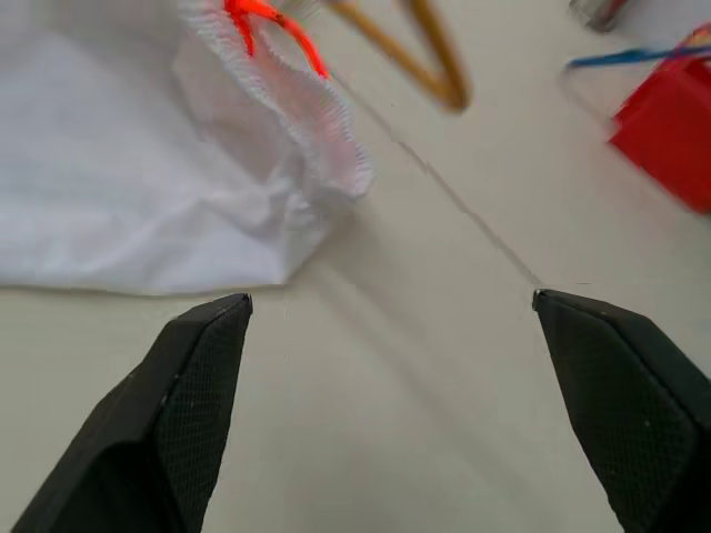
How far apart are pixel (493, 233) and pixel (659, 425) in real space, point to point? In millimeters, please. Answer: Approx. 243mm
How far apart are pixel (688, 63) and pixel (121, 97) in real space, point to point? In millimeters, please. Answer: Approx. 397mm
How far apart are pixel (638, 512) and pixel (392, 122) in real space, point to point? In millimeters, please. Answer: Approx. 285mm
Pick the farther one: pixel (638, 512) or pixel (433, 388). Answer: Pixel (433, 388)
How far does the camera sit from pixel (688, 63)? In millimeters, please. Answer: Approx. 327mm
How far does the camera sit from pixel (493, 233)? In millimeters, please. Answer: Approx. 294mm
